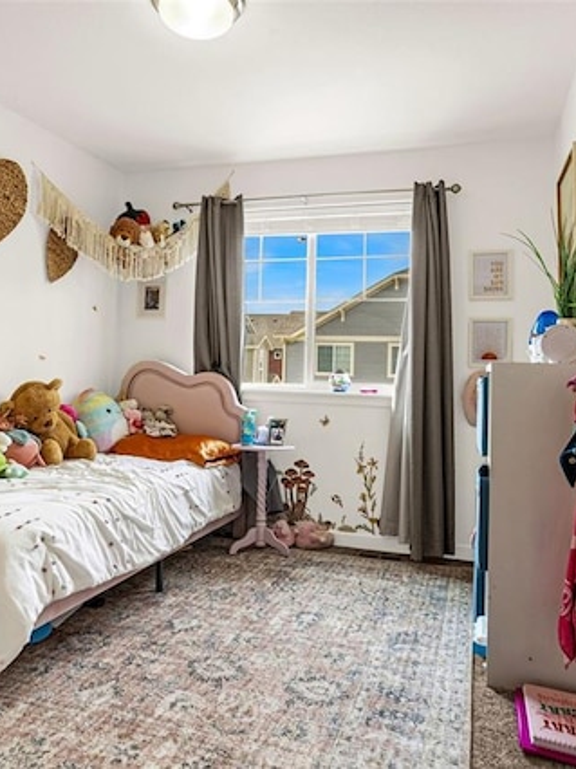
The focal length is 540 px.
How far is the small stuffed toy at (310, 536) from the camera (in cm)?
354.5
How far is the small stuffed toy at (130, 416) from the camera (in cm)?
362.7
